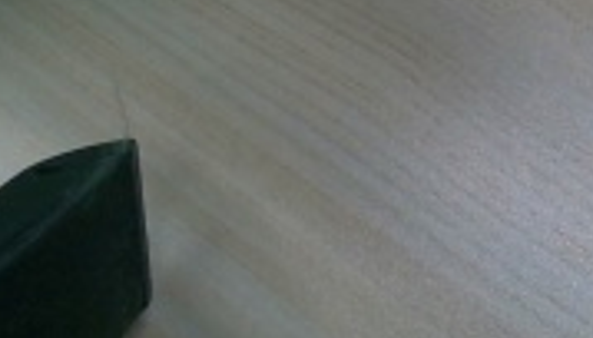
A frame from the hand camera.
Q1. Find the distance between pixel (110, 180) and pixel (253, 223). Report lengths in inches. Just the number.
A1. 1.2

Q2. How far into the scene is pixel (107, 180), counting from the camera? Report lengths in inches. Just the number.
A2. 3.1

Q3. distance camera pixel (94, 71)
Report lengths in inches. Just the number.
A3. 4.8

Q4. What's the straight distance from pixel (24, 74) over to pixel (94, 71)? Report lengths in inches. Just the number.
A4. 0.4

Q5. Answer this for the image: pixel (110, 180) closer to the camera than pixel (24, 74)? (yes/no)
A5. yes

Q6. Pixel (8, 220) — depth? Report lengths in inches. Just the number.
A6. 2.7

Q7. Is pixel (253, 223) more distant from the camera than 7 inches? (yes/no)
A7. no

